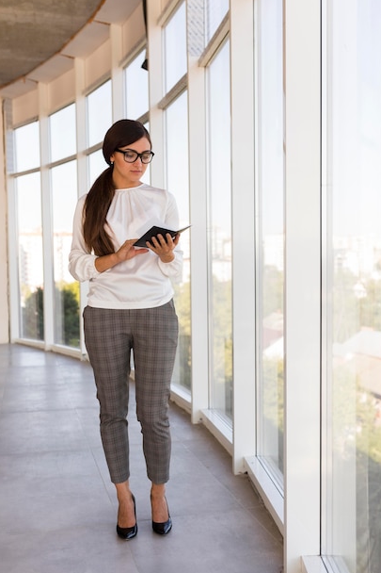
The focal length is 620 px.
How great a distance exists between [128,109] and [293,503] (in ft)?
17.4

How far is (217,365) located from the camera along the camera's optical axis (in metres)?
4.20

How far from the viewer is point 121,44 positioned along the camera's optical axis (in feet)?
21.9

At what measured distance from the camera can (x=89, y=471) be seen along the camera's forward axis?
11.0ft

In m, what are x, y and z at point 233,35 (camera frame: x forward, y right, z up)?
(3.08, 0.21, 1.24)

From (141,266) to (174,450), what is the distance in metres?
1.64

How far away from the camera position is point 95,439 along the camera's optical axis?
3.97 meters

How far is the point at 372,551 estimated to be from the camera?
1.73 m

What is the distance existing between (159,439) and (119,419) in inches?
7.0

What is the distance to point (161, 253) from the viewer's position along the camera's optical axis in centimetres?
233

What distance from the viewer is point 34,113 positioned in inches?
363

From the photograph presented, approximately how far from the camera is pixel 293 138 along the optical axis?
6.85 feet

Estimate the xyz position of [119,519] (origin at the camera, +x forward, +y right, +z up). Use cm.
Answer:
(253, -29, -95)

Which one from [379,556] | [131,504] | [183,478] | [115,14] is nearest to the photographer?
[379,556]

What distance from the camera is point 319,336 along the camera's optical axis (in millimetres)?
2130

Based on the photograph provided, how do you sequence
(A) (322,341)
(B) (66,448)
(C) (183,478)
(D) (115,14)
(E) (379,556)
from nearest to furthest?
(E) (379,556)
(A) (322,341)
(C) (183,478)
(B) (66,448)
(D) (115,14)

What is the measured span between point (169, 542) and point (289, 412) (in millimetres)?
788

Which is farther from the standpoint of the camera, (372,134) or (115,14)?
(115,14)

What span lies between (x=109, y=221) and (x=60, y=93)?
6.75 metres

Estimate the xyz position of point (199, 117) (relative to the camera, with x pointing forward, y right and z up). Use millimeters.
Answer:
(4195, 64, 1141)

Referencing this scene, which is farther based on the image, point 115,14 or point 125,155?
point 115,14

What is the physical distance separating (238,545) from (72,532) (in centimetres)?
69

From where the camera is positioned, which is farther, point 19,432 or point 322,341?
point 19,432
